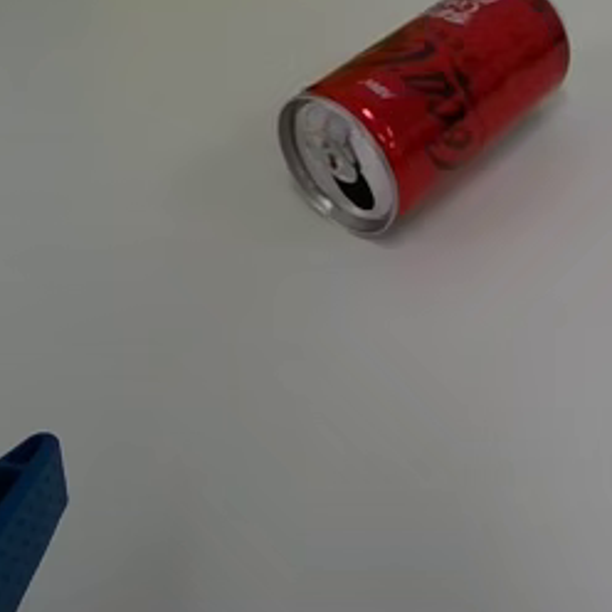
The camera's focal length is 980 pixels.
The overall length of the small red aluminium soda can at [398, 124] works out to eleven centimetres.
The small red aluminium soda can at [398, 124] measures five centimetres across.
